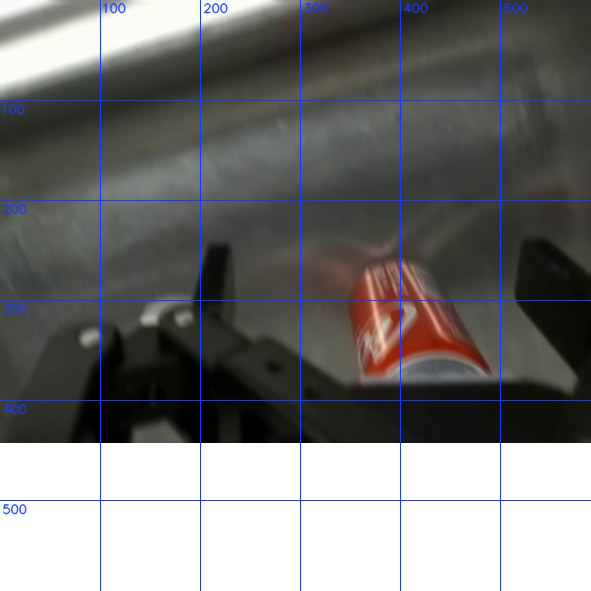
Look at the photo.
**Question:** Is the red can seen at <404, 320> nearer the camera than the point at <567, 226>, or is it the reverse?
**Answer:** the red can seen at <404, 320>

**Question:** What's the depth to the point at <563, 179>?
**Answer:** 304 mm

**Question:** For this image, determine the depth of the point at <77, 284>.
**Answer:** 325 mm

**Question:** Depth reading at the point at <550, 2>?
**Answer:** 256 mm

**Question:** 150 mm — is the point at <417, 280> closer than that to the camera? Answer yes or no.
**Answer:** no

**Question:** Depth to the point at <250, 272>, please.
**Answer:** 325 mm

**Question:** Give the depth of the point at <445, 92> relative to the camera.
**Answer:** 292 mm

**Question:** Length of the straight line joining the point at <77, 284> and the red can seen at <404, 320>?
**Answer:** 200 mm

